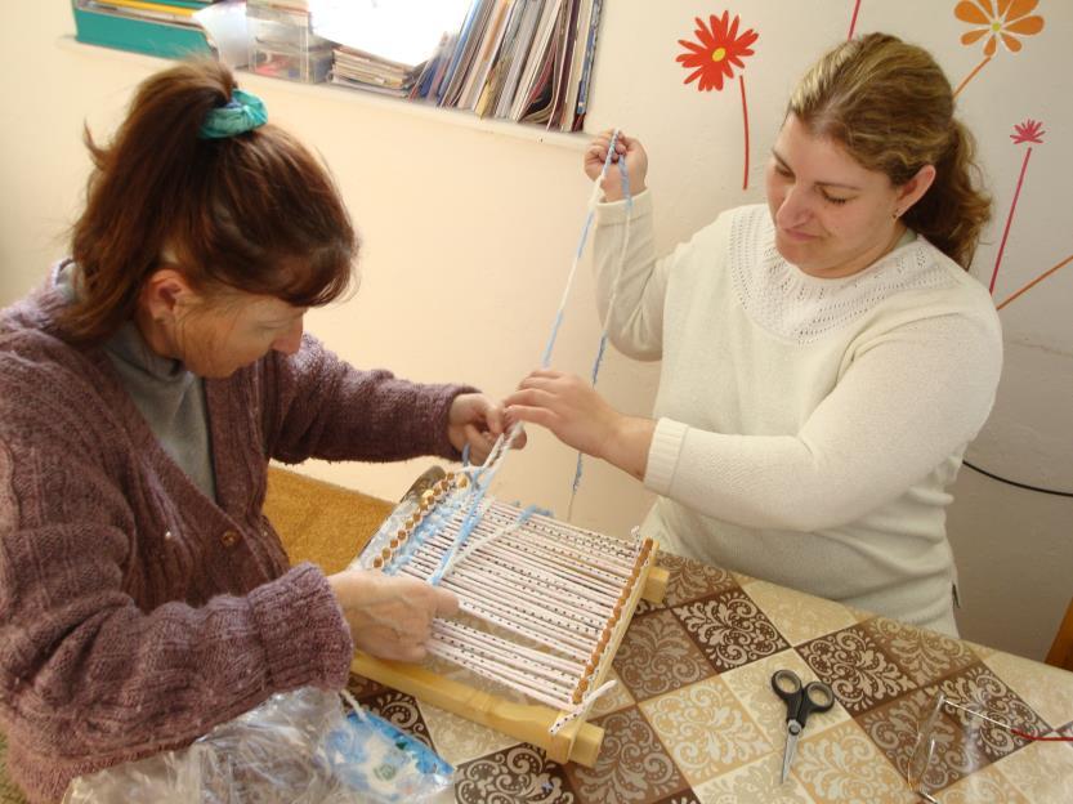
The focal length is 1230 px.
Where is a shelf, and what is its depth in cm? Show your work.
Location: (358, 101)
Endpoints: (57, 43), (586, 143)
Size in pixels = sqrt((586 - 57)^2 + (143 - 43)^2) = 538 px
True size: about 94.5 cm
Distance from the camera = focal length * true size / size in pixels = 1230 * 94.5 / 538 = 216.1 cm
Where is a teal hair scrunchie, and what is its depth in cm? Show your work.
Location: (233, 116)
Endpoints: (197, 134), (263, 103)
Size in pixels = sqrt((263 - 197)^2 + (134 - 103)^2) = 73 px
True size: about 7.1 cm
Distance from the camera = focal length * true size / size in pixels = 1230 * 7.1 / 73 = 119.6 cm
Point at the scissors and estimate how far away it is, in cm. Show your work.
Location: (799, 708)
Endpoints: (783, 782), (800, 679)
Size in pixels = sqrt((800 - 783)^2 + (782 - 679)^2) = 104 px
True size: about 11.4 cm
Distance from the camera = focal length * true size / size in pixels = 1230 * 11.4 / 104 = 134.8 cm
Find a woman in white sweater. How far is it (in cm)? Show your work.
Location: (805, 343)
Endpoints: (764, 575), (872, 34)
Size in pixels = sqrt((872 - 764)^2 + (575 - 34)^2) = 552 px
True size: about 70.9 cm
Distance from the camera = focal length * true size / size in pixels = 1230 * 70.9 / 552 = 158.0 cm
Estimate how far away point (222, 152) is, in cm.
120.7
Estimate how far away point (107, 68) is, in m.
2.35
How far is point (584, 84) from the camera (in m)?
2.02
